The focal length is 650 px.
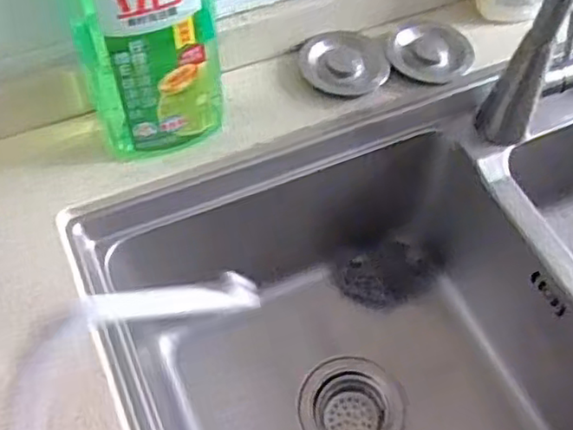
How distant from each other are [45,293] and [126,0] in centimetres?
22.4

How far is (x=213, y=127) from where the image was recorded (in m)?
0.562

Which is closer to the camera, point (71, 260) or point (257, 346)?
point (71, 260)

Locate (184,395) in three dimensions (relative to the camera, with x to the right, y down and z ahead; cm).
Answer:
(-10.2, 18.1, 64.7)

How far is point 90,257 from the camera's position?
53.6 cm

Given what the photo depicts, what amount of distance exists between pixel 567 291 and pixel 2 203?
1.582 feet

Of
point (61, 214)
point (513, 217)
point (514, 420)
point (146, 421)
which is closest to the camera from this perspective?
point (146, 421)

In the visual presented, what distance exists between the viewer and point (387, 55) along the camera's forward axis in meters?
0.608

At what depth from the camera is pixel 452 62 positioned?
0.610 metres

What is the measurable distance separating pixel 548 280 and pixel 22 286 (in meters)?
0.438

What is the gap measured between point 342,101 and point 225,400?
12.59 inches

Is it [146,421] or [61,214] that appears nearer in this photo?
[146,421]

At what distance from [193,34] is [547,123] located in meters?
0.433

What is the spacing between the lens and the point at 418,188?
70.0cm

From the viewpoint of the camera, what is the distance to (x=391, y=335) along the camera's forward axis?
2.279 ft

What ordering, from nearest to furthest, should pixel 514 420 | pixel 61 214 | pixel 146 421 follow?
pixel 146 421
pixel 61 214
pixel 514 420

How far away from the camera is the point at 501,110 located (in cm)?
59.5

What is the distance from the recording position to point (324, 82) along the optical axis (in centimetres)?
60.3

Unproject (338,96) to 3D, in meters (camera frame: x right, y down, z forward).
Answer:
(0.049, -0.110, 0.602)

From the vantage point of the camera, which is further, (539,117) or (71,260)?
(539,117)

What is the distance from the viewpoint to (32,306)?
482 mm

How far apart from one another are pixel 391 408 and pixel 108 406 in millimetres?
333

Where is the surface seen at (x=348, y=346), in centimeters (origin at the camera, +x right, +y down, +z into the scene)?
(6.9, 14.5, 71.0)
